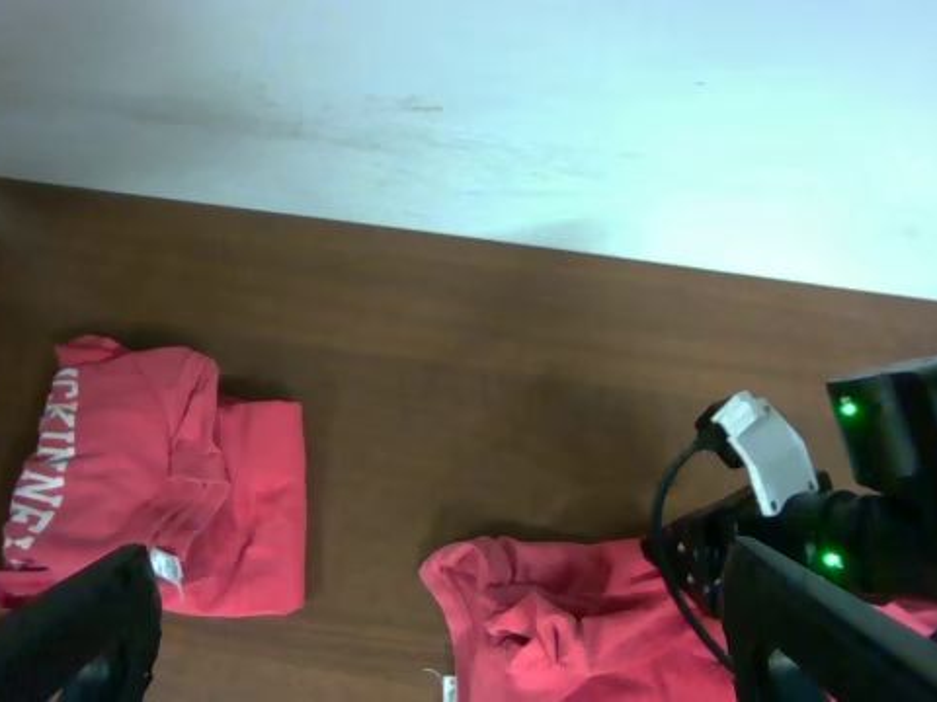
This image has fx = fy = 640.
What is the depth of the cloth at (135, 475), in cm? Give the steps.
Actual size: about 21.8 cm
Endpoints: (24, 471), (303, 482)
Size in pixels = sqrt((303 - 24)^2 + (482 - 471)^2) = 279 px
Depth = focal length * actual size / size in pixels = 640 * 21.8 / 279 = 50.0 cm
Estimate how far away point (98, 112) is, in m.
0.591
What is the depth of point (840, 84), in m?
0.455
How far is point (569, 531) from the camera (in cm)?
54.5
